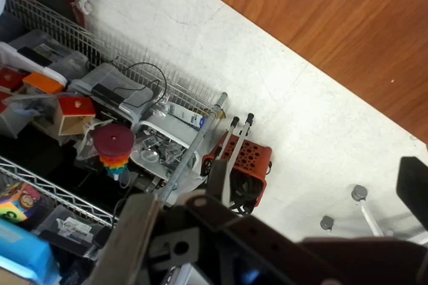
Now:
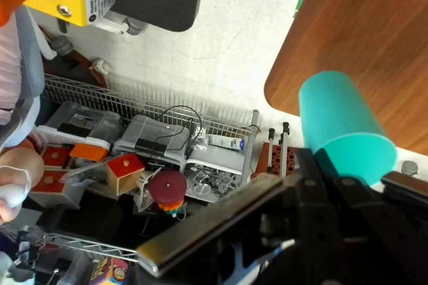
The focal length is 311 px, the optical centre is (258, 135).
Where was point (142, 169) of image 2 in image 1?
[92, 115]
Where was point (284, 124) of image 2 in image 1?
[249, 115]
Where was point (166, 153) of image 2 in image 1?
[121, 106]
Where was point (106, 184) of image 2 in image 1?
[52, 123]
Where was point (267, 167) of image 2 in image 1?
[219, 153]
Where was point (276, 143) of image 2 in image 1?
[236, 133]
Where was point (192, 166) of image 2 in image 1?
[145, 129]
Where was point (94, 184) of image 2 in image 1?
[41, 119]
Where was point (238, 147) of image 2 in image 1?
[197, 124]
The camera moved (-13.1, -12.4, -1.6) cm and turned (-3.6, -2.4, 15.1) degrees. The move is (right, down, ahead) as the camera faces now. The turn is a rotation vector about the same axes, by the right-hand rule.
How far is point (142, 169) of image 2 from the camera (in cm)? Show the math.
In image 1: (92, 115)
Lens distortion: small
Without the rotation = (92, 115) rotated by (3.6, 2.4, -15.1) degrees = (106, 138)
Parallax in x = 106 - 142 = -36 px
Pixels from centre = 106 - 258 = -152 px
Depth = (focal length * move right - pixels from centre * move ahead) / parallax = (311 * (-13.1) - (-152) * (-1.6)) / (-36) = (-4074.1 - 243.2) / (-36) = -4317.3 / (-36) = 119.9 cm
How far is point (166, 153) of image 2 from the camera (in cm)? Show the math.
In image 1: (121, 106)
Lens distortion: small
Without the rotation = (121, 106) rotated by (3.6, 2.4, -15.1) degrees = (130, 122)
Parallax in x = 130 - 166 = -36 px
Pixels from centre = 130 - 258 = -128 px
Depth = (focal length * move right - pixels from centre * move ahead) / parallax = (311 * (-13.1) - (-128) * (-1.6)) / (-36) = (-4074.1 - 204.8) / (-36) = -4278.9 / (-36) = 118.9 cm
